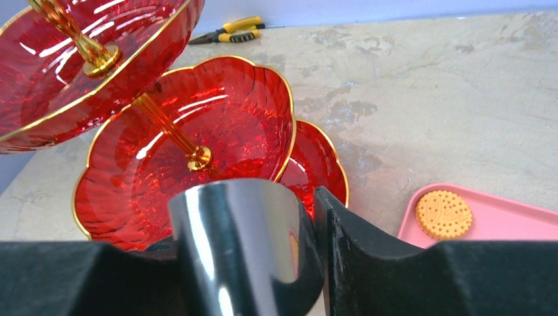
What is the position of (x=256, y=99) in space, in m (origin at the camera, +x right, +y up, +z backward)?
(-0.025, 0.056, -0.252)

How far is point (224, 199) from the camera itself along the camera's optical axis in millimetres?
79

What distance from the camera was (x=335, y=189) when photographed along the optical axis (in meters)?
0.29

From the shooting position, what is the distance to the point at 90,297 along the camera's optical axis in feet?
0.11

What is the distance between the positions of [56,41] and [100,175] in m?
0.11

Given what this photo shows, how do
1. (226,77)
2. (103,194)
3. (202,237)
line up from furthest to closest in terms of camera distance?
1. (226,77)
2. (103,194)
3. (202,237)

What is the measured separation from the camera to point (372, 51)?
1.406 ft

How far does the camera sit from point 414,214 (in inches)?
11.16

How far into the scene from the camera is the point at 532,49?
13.84 inches

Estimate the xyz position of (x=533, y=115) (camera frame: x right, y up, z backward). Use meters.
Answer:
(0.271, 0.051, -0.306)

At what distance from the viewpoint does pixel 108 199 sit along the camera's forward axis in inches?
9.12

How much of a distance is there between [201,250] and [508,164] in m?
0.33

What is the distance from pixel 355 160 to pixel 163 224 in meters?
0.22

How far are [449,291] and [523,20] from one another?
0.50m

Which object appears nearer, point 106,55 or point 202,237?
point 202,237

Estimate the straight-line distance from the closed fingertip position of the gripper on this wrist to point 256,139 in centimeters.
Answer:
10.1

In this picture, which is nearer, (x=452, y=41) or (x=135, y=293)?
(x=135, y=293)

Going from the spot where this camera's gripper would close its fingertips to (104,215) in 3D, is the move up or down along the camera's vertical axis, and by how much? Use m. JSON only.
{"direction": "down", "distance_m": 0.026}

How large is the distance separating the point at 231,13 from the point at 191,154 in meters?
0.44

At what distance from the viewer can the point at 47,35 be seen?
181 mm

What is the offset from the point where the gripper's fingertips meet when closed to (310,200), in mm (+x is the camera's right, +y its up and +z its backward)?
(30, -26, -163)

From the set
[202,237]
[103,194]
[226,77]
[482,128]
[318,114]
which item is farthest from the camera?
[318,114]

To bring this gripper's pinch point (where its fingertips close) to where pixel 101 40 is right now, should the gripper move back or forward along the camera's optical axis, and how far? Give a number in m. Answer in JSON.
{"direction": "forward", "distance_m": 0.023}

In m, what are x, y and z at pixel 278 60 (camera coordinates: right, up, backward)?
(-0.011, 0.172, -0.480)

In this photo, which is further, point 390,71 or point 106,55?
point 390,71

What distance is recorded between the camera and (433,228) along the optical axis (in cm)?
26.4

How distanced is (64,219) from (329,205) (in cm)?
47.0
